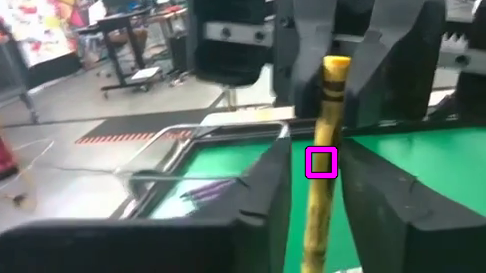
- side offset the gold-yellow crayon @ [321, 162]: right 1 millimetre
